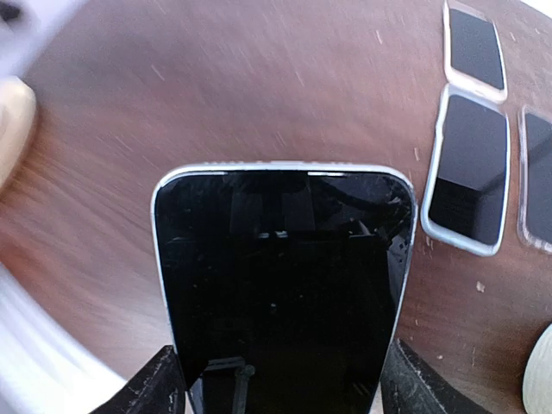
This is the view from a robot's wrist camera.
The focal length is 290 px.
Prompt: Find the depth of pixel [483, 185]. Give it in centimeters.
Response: Approximately 20.5cm.

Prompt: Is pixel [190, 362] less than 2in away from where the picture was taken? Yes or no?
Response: No.

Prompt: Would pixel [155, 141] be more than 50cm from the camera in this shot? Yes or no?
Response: No.

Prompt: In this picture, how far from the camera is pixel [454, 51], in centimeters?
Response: Approximately 25.4cm.

